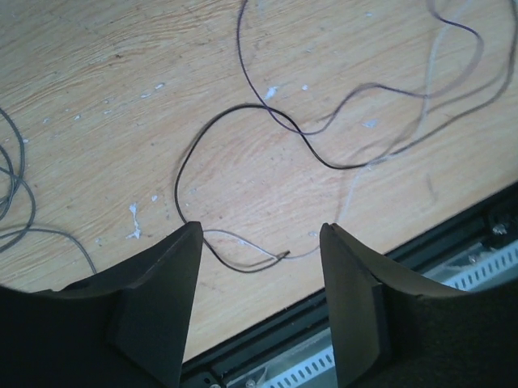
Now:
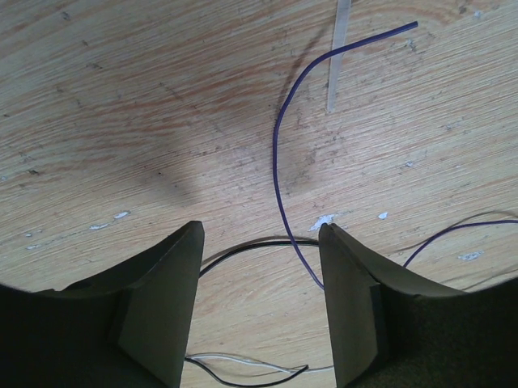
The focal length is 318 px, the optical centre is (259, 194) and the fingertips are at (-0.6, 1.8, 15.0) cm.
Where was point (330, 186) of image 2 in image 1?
[270, 65]
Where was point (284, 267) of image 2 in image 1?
[254, 131]
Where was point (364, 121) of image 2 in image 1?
[278, 24]
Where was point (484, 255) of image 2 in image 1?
[379, 123]
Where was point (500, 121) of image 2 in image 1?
[345, 23]
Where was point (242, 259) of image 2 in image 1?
[228, 124]
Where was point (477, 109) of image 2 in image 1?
[331, 17]
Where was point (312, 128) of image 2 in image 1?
[254, 28]
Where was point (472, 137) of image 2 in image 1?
[335, 33]
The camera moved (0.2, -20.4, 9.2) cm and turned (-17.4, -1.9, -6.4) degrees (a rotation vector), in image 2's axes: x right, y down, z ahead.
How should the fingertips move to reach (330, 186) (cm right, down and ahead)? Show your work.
Match in image 1: (270, 65)
Lens distortion: small
Corrected for the turn = (270, 65) rotated by (17.4, 1.9, 6.4) degrees = (307, -65)
Parallax in y = -65 - 186 = -251 px
Pixels from centre = -65 - 194 = -259 px
Depth = (focal length * move down - pixels from centre * move ahead) / parallax = (318 * (-20.4) - (-259) * 9.2) / (-251) = (-6487.2 - (-2382.8)) / (-251) = -4104.4 / (-251) = 16.4 cm
Right of the camera = (x - centre x) * depth / focal length = (330 - 259) * 16.4 / 318 = 3.7 cm
Down from the camera = (y - centre y) * depth / focal length = (186 - 194) * 16.4 / 318 = -0.4 cm
From the fingertips = (right, down, depth) - fingertips = (3.7, -0.4, 16.4) - (-0.6, 1.8, 15.0) = (4.3, -2.2, 1.4) cm
Between the fingers? no
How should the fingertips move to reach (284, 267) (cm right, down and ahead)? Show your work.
Match in image 1: (254, 131)
Lens distortion: small
Corrected for the turn = (254, 131) rotated by (17.4, 1.9, 6.4) degrees = (278, 21)
Parallax in y = 21 - 267 = -246 px
Pixels from centre = 21 - 194 = -173 px
Depth = (focal length * move down - pixels from centre * move ahead) / parallax = (318 * (-20.4) - (-173) * 9.2) / (-246) = (-6487.2 - (-1591.6)) / (-246) = -4895.6 / (-246) = 19.9 cm
Right of the camera = (x - centre x) * depth / focal length = (284 - 259) * 19.9 / 318 = 1.6 cm
Down from the camera = (y - centre y) * depth / focal length = (267 - 194) * 19.9 / 318 = 4.6 cm
From the fingertips = (right, down, depth) - fingertips = (1.6, 4.6, 19.9) - (-0.6, 1.8, 15.0) = (2.2, 2.8, 4.9) cm
Between the fingers? no
